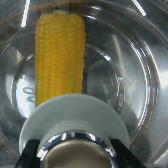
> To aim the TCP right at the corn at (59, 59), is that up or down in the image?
up
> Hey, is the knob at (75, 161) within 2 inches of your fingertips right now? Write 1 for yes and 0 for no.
1
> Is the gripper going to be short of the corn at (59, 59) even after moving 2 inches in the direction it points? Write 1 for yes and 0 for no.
1
